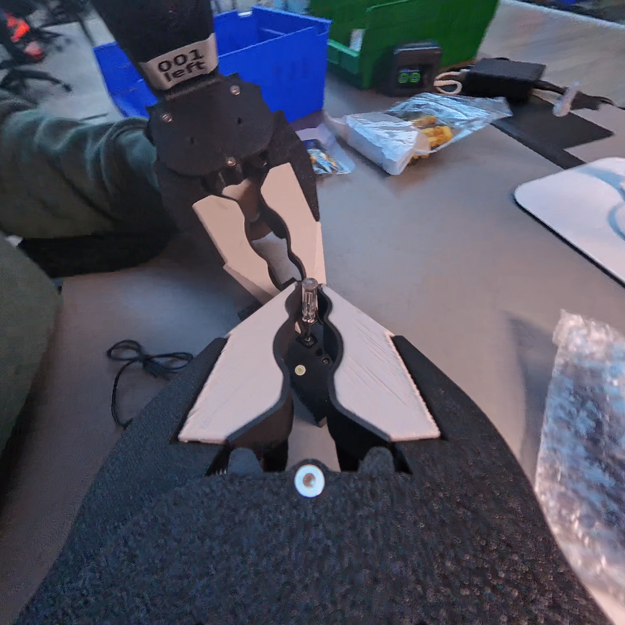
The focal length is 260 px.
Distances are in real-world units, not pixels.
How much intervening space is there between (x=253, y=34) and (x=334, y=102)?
202 mm

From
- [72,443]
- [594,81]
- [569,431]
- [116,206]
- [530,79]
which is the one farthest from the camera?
[594,81]

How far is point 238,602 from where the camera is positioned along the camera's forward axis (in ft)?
0.12

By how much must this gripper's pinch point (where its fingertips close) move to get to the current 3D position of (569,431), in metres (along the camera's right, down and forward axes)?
(0.154, 0.086, 0.005)

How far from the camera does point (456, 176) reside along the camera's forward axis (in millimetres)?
322

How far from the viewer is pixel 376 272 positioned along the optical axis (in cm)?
25.1

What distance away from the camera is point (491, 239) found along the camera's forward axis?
26.2 centimetres

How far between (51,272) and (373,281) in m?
0.33

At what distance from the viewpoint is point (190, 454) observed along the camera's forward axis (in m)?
0.06

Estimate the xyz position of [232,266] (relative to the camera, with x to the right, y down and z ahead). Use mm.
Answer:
(-49, -28, 160)

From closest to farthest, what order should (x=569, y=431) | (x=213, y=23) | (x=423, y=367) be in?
(x=423, y=367), (x=213, y=23), (x=569, y=431)

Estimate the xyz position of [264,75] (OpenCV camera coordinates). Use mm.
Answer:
(-65, -322, 356)

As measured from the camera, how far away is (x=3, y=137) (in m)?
0.24

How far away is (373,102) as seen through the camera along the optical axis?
452mm

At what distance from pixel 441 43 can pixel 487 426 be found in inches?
26.75

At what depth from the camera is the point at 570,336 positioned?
0.18m

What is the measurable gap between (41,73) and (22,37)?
1231mm

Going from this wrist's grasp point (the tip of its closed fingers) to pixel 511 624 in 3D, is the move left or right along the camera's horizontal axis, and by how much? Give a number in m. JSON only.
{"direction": "right", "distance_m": 0.028}

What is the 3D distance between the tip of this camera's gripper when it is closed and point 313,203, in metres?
0.06

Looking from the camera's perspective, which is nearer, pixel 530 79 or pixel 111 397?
pixel 111 397

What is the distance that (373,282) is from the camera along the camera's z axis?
0.24 m

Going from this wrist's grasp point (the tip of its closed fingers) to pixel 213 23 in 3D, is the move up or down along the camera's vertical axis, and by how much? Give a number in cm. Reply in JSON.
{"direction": "up", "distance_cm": 11.8}

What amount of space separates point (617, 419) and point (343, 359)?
17.1 centimetres

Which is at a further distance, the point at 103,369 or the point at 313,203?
the point at 103,369

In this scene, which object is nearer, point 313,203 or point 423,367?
point 423,367

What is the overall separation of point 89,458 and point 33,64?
523.5 centimetres

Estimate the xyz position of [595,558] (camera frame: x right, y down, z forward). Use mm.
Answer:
(140, 122, 130)
